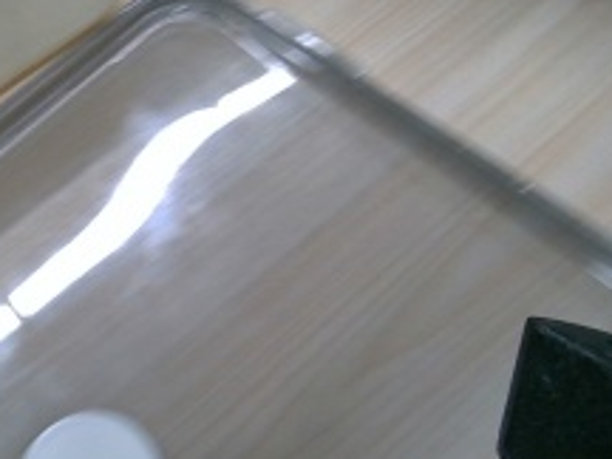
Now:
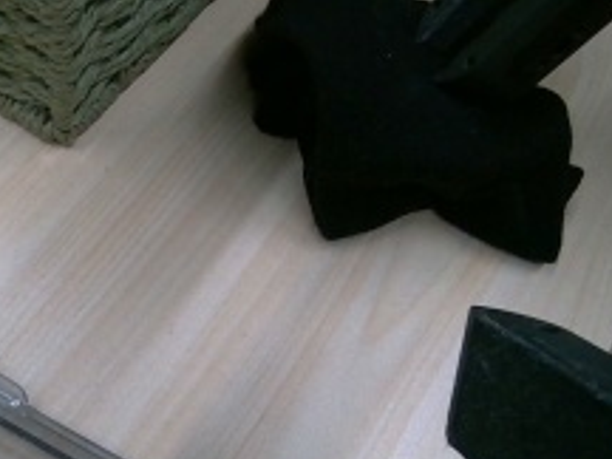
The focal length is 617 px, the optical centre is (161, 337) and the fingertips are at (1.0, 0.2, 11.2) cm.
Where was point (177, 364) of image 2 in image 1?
[493, 78]
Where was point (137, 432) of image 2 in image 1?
[455, 118]
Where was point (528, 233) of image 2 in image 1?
out of view
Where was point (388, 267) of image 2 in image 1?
out of view
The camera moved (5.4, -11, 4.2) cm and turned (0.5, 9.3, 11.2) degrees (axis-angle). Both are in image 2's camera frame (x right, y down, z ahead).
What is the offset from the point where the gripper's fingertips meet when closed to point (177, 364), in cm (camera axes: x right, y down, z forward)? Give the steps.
In image 1: (493, 78)
Lens distortion: small
With the camera's turn undone = (493, 78) rotated by (-0.5, -9.3, -11.2) degrees = (322, 54)
Shift in y = 54 − 364 = -310 px
Pixels from centre = 54 − 337 = -283 px
Depth = (focal length × move down − pixels from centre × move ahead) ÷ shift = (617 × (-11) − (-283) × 4.2) ÷ (-310) = (-6787 − (-1188.6)) ÷ (-310) = -5598.4 ÷ (-310) = 18.1 cm
Right of the camera = (x − centre x) × depth ÷ focal length = (177 − 161) × 18.1 ÷ 617 = 0.5 cm
Down from the camera = (y − centre y) × depth ÷ focal length = (364 − 337) × 18.1 ÷ 617 = 0.8 cm
From the fingertips = (right, down, depth) − fingertips = (0.5, 0.8, 18.1) − (1.0, 0.2, 11.2) = (-0.5, 0.6, 6.9) cm
Is that point where the fingertips would close? no
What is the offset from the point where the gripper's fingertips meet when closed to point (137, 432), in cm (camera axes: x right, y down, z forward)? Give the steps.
In image 1: (455, 118)
Lens distortion: small
With the camera's turn undone = (455, 118) rotated by (-0.5, -9.3, -11.2) degrees = (296, 95)
Shift in y = 95 − 432 = -337 px
Pixels from centre = 95 − 337 = -242 px
Depth = (focal length × move down − pixels from centre × move ahead) ÷ shift = (617 × (-11) − (-242) × 4.2) ÷ (-337) = (-6787 − (-1016.4)) ÷ (-337) = -5770.6 ÷ (-337) = 17.1 cm
Right of the camera = (x − centre x) × depth ÷ focal length = (137 − 161) × 17.1 ÷ 617 = -0.7 cm
Down from the camera = (y − centre y) × depth ÷ focal length = (432 − 337) × 17.1 ÷ 617 = 2.6 cm
From the fingertips = (right, down, depth) − fingertips = (-0.7, 2.6, 17.1) − (1.0, 0.2, 11.2) = (-1.7, 2.4, 5.9) cm
Is that point where the fingertips would close? no
